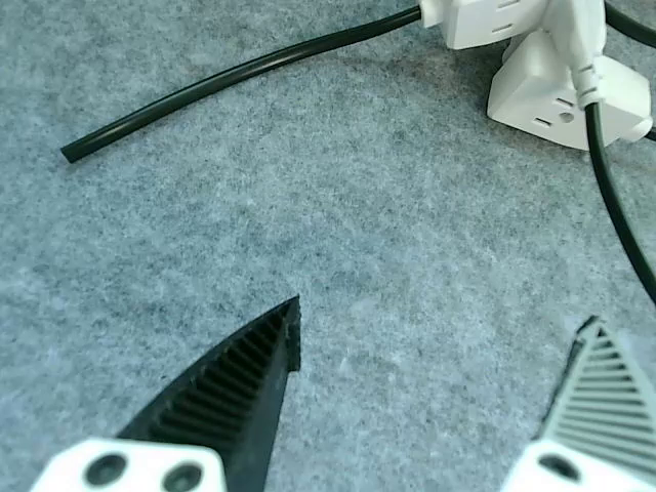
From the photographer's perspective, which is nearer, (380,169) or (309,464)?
(309,464)

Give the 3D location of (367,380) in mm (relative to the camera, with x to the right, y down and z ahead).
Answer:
(13, 43, 147)

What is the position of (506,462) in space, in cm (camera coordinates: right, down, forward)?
(5.8, 7.0, 15.0)

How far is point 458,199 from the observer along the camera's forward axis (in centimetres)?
16.8

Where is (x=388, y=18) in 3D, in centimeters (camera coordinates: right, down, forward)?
(2.1, -7.7, 15.8)

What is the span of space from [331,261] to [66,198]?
0.083m

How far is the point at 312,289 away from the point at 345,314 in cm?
1.4

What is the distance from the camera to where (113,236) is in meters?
0.141

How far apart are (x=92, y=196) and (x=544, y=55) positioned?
150 millimetres

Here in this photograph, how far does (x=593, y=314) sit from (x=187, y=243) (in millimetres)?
145

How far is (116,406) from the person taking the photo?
13.1cm

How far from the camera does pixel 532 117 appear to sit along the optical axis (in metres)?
0.168

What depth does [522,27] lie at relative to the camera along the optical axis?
0.156 meters

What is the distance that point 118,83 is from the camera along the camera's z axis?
5.95 inches

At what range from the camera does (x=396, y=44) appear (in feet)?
0.579

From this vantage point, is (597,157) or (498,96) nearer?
(597,157)

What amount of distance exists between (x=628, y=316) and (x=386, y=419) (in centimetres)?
10.0

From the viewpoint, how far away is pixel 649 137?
0.178 metres

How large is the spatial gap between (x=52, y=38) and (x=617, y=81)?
18.6 centimetres

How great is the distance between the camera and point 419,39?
7.05 inches

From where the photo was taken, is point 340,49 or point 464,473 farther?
point 340,49
